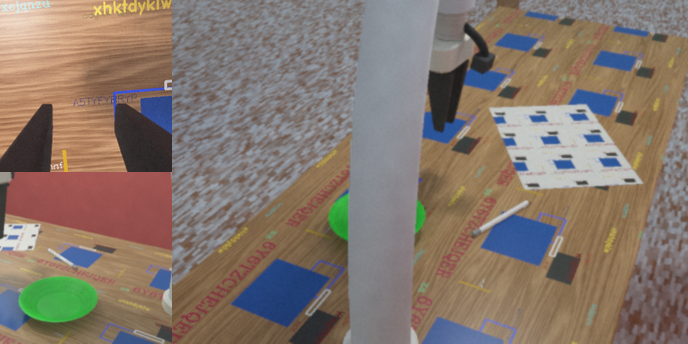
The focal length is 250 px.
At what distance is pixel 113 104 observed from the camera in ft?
0.735

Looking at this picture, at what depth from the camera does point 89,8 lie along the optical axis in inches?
7.70

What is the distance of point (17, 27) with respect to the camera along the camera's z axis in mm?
195

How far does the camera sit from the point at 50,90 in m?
0.215

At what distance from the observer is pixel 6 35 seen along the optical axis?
19.7 cm
